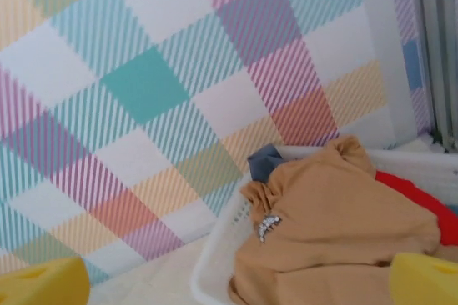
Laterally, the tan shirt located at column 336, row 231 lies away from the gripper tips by 11.2 cm to the right.
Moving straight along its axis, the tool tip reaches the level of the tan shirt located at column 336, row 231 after 21.4 cm.
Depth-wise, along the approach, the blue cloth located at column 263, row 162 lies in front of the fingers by 36.9 cm.
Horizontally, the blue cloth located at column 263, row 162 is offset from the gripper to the right.
